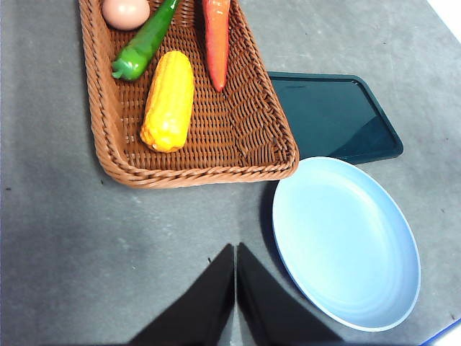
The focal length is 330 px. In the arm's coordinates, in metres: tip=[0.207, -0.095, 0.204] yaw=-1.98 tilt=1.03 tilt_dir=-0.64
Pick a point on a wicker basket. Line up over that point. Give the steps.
Wicker basket: at (240, 140)
Going straight down, the gripper lands at: (151, 340)
Offset right in the picture: about 0.068 m
Offset up in the picture: about 0.213 m
Picture right, in the arm's axes = (cos(yaw), sin(yaw)) = (cos(-1.98), sin(-1.98)) = (-0.398, -0.917)
Picture up, in the arm's axes = (-sin(yaw), cos(yaw)) = (0.917, -0.398)
Move = offset right * picture right + offset up * picture up = 0.068 * (-0.398, -0.917) + 0.213 * (0.917, -0.398) = (0.168, -0.147) m
New position = tip + move = (0.207, -0.095) + (0.168, -0.147) = (0.375, -0.242) m
Length of the move = sqrt(0.168^2 + (-0.147)^2) = 0.223 m
Already lined up (within 0.02 m)? 0.223 >= 0.02, so no
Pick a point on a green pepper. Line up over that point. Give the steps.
Green pepper: at (132, 61)
Going straight down, the gripper lands at: (151, 340)
Offset right in the picture: about -0.070 m
Offset up in the picture: about 0.251 m
Picture right, in the arm's axes = (cos(yaw), sin(yaw)) = (cos(-1.98), sin(-1.98)) = (-0.398, -0.917)
Picture up, in the arm's axes = (-sin(yaw), cos(yaw)) = (0.917, -0.398)
Move = offset right * picture right + offset up * picture up = -0.070 * (-0.398, -0.917) + 0.251 * (0.917, -0.398) = (0.258, -0.036) m
New position = tip + move = (0.207, -0.095) + (0.258, -0.036) = (0.465, -0.131) m
Length of the move = sqrt(0.258^2 + (-0.036)^2) = 0.260 m
Already lined up (within 0.02 m)? 0.260 >= 0.02, so no
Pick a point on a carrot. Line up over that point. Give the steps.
Carrot: at (215, 12)
Going straight down, the gripper lands at: (151, 340)
Offset right in the picture: about 0.010 m
Offset up in the picture: about 0.359 m
Picture right, in the arm's axes = (cos(yaw), sin(yaw)) = (cos(-1.98), sin(-1.98)) = (-0.398, -0.917)
Picture up, in the arm's axes = (-sin(yaw), cos(yaw)) = (0.917, -0.398)
Move = offset right * picture right + offset up * picture up = 0.010 * (-0.398, -0.917) + 0.359 * (0.917, -0.398) = (0.325, -0.152) m
New position = tip + move = (0.207, -0.095) + (0.325, -0.152) = (0.532, -0.247) m
Length of the move = sqrt(0.325^2 + (-0.152)^2) = 0.359 m
Already lined up (within 0.02 m)? 0.359 >= 0.02, so no
